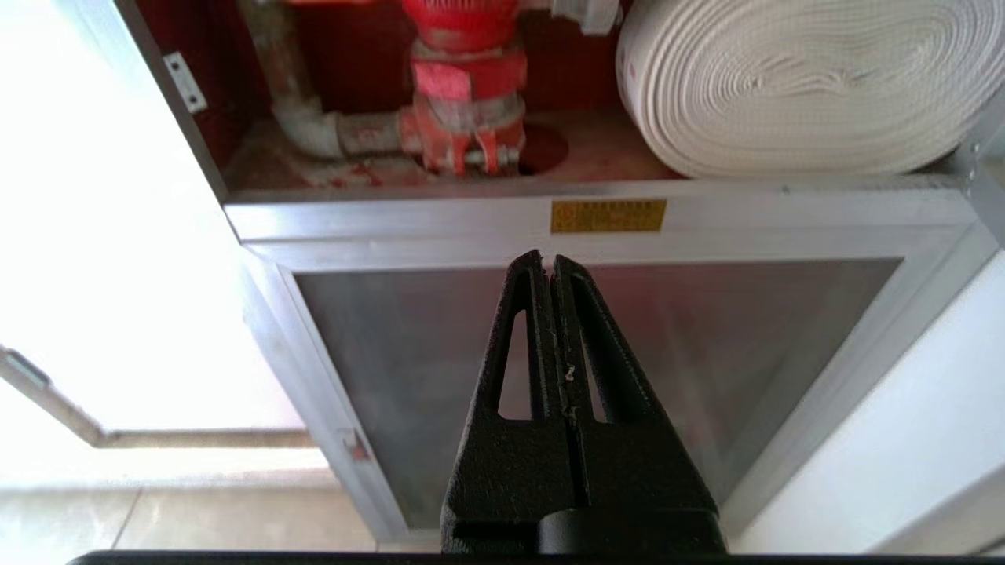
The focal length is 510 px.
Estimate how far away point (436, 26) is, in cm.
36.6
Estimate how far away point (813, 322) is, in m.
0.53
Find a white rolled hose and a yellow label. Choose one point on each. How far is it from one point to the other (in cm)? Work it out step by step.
White rolled hose: pixel (808, 78), depth ≈ 38.6 cm
Yellow label: pixel (608, 215), depth ≈ 42.2 cm
Difference across the image ≈ 17.6 cm
Depth difference = 42.2 - 38.6 = 3.6 cm
Total distance = √(difference across the image² + depth difference²) = √(17.6² + 3.6²) = 18.0 cm
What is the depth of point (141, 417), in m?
1.07
